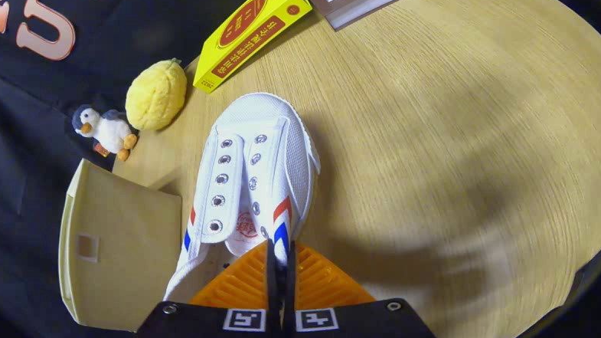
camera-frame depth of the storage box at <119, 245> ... 23.6 centimeters
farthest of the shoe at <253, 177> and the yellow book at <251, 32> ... The yellow book
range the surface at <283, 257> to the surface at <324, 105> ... 20.4 centimeters
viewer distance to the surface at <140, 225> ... 27.5 centimeters
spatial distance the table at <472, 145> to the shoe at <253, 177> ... 17.2 centimeters
